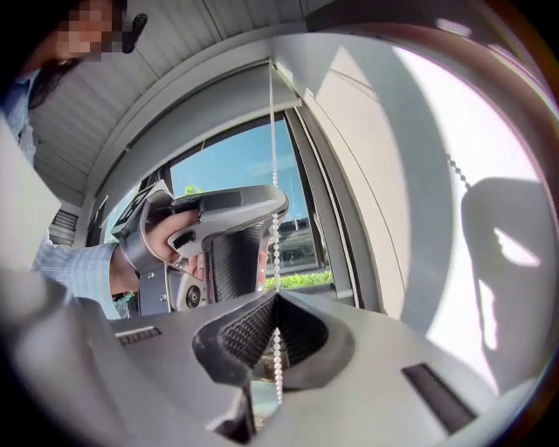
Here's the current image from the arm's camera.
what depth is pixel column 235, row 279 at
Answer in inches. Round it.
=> 5
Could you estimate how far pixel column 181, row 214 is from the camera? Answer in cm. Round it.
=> 10
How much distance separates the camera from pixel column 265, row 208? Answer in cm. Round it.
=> 11
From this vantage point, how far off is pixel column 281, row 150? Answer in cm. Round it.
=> 63
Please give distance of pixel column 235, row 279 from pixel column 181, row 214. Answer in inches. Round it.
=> 3
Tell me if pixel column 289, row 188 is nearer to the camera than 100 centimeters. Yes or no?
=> yes
